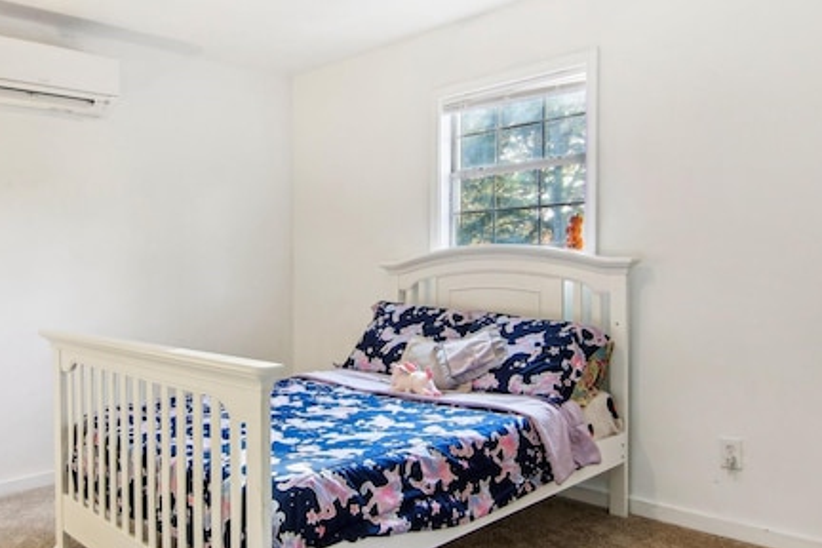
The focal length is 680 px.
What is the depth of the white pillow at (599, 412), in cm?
282.8
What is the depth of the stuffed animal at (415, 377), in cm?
289.1
